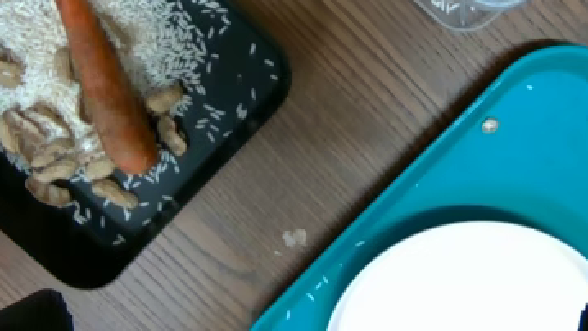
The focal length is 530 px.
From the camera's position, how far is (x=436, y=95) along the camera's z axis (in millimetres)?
310

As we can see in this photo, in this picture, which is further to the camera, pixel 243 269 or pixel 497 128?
pixel 243 269

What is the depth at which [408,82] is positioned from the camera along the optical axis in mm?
310

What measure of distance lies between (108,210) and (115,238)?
1.9 cm

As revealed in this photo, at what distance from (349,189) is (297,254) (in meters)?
0.055

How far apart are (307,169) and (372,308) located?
0.096m

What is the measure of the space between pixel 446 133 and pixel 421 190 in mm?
41

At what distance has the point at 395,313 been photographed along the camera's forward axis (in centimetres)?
33.5

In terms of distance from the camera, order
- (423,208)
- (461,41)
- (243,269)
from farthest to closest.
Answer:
1. (243,269)
2. (423,208)
3. (461,41)

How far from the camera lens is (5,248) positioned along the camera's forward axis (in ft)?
1.191

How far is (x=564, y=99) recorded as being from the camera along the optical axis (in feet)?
0.982

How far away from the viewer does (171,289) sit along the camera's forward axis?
35.8 centimetres

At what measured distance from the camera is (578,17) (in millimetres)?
291

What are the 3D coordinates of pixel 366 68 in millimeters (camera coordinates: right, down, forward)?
(43, -58, 311)

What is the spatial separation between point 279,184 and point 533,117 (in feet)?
0.517

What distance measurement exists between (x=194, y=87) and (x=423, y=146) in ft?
0.467

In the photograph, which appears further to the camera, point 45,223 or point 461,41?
point 45,223

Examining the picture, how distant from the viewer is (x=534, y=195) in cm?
31.5

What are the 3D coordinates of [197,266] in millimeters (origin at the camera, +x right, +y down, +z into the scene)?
(-62, 64, 352)

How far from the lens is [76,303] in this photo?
0.368 m

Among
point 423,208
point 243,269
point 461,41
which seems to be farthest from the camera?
point 243,269

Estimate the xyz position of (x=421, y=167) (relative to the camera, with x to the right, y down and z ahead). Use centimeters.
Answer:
(7.6, 0.1, 31.2)
